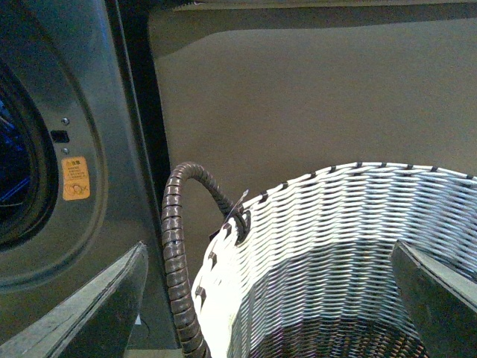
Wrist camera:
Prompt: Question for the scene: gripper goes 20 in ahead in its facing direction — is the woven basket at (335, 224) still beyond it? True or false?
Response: false

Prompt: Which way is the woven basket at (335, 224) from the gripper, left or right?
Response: right

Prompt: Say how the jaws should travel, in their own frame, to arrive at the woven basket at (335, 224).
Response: right 4.7 in, then down 6.9 in, then forward 9.3 in

